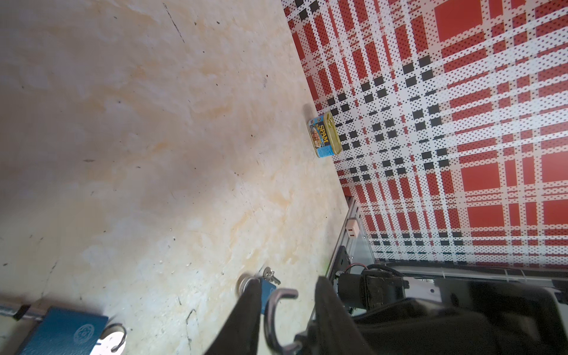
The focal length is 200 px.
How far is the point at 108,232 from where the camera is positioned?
0.539ft

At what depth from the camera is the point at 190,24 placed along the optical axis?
0.264 metres

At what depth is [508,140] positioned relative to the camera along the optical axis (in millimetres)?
462

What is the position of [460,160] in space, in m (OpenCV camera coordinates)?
(0.448, -0.037, 0.519)

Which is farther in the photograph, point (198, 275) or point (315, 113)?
point (315, 113)

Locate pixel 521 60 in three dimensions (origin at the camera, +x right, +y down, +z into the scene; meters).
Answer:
(0.471, -0.218, 0.403)

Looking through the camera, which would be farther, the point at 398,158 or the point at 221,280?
the point at 398,158

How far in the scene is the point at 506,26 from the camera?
1.290ft

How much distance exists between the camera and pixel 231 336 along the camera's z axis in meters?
0.061

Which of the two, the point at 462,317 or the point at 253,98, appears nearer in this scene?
the point at 462,317

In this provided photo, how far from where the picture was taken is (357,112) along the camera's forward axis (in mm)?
582

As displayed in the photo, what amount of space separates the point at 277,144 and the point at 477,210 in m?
0.586

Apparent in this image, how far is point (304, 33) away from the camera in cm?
55.7

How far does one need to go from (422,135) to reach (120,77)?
622 millimetres

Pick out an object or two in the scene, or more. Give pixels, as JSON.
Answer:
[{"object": "shackle", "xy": [275, 309]}]

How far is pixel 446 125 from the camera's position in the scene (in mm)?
502

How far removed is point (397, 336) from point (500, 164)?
620mm

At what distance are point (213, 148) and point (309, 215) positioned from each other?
0.254 m
